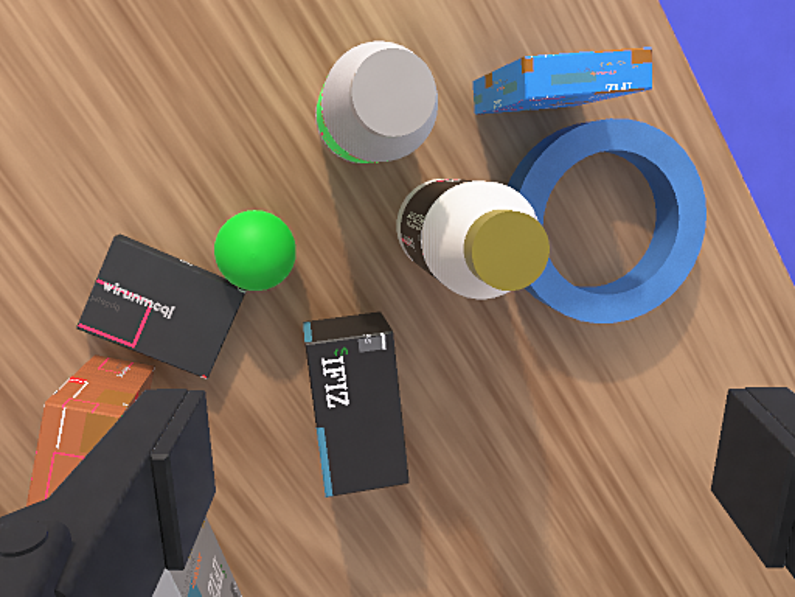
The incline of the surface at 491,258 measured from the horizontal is 0°.
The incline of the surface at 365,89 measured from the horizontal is 0°.
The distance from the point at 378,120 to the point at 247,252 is 4.3 inches.
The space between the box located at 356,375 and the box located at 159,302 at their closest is 1.3 inches.
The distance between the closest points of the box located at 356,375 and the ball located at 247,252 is 1.1 inches.
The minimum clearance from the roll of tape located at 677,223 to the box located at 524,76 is 0.4 inches.
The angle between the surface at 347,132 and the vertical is 23°.
